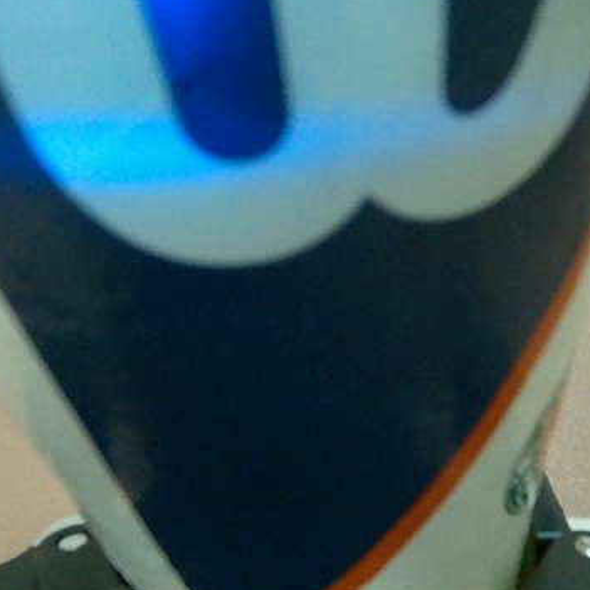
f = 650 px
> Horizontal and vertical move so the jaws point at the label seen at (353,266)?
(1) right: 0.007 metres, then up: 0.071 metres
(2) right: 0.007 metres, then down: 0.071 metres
1
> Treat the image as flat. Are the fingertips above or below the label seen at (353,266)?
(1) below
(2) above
1
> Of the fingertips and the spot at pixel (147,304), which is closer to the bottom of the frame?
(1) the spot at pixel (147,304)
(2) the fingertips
2
